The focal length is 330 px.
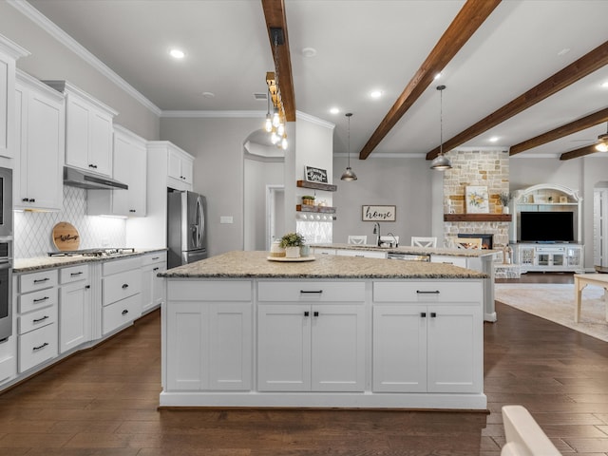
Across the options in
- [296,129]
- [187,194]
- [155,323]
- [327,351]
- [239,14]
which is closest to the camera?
[327,351]

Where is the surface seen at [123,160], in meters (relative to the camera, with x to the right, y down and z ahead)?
(-2.26, -0.85, 4.17)

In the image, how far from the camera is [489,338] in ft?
11.3

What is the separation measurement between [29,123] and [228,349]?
246cm

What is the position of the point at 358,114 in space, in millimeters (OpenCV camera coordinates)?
(981, -2039, 5965)

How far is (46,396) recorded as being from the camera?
2248mm

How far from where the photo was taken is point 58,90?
3.08m

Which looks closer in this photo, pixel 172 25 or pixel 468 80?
pixel 172 25

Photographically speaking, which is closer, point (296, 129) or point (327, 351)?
point (327, 351)

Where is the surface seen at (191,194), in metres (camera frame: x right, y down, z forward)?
(-1.69, -0.51, 4.98)

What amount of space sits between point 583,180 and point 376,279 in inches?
383

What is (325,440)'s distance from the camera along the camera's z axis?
5.86 feet

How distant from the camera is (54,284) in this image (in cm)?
270

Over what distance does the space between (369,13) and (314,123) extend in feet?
10.3

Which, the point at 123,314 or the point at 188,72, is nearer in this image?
the point at 123,314

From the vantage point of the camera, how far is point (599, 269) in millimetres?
8727

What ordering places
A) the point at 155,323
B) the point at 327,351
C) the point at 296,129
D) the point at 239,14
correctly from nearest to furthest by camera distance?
1. the point at 327,351
2. the point at 239,14
3. the point at 155,323
4. the point at 296,129

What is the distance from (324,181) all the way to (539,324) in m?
4.00

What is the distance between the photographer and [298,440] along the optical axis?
1.79 metres

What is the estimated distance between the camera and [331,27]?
3.38m

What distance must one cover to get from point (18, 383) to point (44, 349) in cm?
26

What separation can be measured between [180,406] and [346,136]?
6.36 meters

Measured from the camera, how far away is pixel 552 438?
182cm
